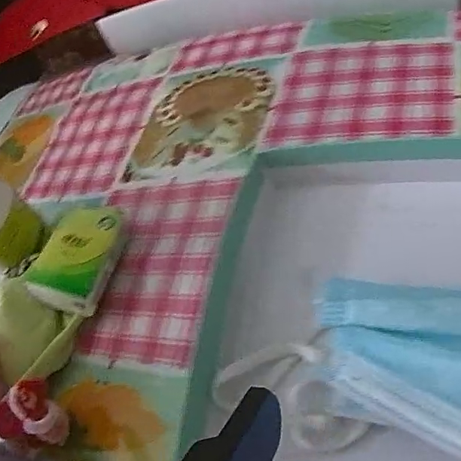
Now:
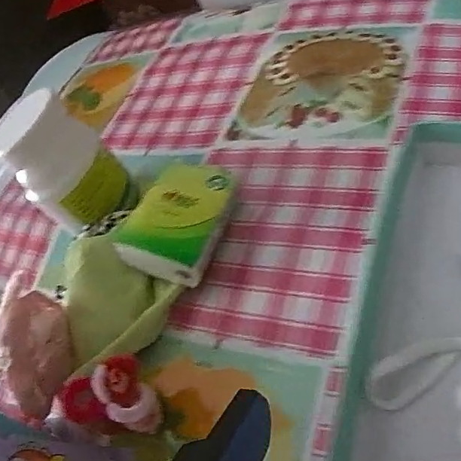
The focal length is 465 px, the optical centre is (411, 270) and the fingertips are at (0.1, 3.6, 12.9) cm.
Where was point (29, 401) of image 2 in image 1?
out of view
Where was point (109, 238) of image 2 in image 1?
[22, 279]
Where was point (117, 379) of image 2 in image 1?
[26, 397]
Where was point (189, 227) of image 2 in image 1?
[83, 264]
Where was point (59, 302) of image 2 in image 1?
out of view
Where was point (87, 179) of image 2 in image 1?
[5, 229]
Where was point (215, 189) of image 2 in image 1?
[105, 229]
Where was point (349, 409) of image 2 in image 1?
[198, 413]
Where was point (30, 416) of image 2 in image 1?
out of view
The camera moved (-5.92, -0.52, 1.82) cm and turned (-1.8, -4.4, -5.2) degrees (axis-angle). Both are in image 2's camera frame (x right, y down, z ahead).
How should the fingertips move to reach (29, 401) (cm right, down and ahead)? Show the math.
In image 1: out of view, so can't triangulate
Depth by eye ≈ 16.7 cm
Right of the camera ≈ -19.2 cm
Down from the camera ≈ 6.5 cm
From the fingertips = (right, down, depth) - fingertips = (-19.2, 6.5, 16.7) - (0.1, 3.6, 12.9) = (-19.3, 2.9, 3.8) cm
Would the fingertips close on that exact spot? no
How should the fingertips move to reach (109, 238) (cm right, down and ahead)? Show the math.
In image 1: (22, 279)
Lens distortion: too large to triangulate
Depth by eye ≈ 21.0 cm
Right of the camera ≈ -16.2 cm
Down from the camera ≈ -1.7 cm
From the fingertips = (right, down, depth) - fingertips = (-16.2, -1.7, 21.0) - (0.1, 3.6, 12.9) = (-16.3, -5.3, 8.1) cm
Would the fingertips close on that exact spot? no
